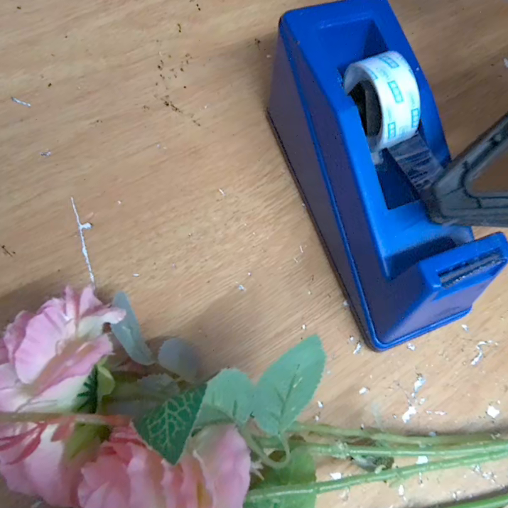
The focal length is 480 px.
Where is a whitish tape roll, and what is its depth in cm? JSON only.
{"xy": [393, 89], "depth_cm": 20.7}
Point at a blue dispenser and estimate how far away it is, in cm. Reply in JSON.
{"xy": [331, 200], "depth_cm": 23.2}
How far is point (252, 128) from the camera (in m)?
0.279
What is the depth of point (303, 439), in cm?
22.4
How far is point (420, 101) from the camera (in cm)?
21.7
